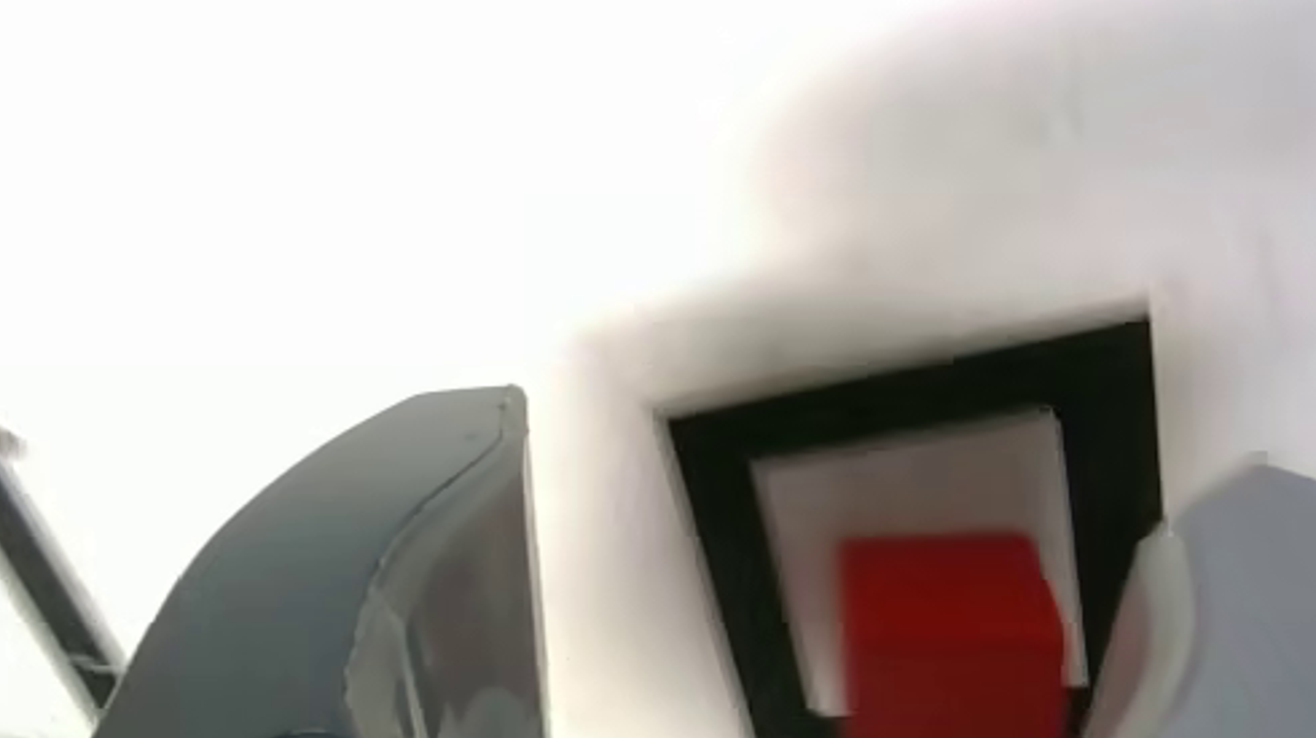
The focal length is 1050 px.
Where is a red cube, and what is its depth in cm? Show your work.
Location: (949, 626)
Edges: (844, 670), (1061, 663)
Apparent size = sqrt((1061 - 844)^2 + (670 - 663)^2) = 217 px
Physical size ≈ 4.0 cm
Depth = focal length * physical size / apparent size = 1050 * 4.0 / 217 = 19.4 cm
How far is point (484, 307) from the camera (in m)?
0.229
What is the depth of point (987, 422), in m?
0.219
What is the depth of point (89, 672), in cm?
30.8
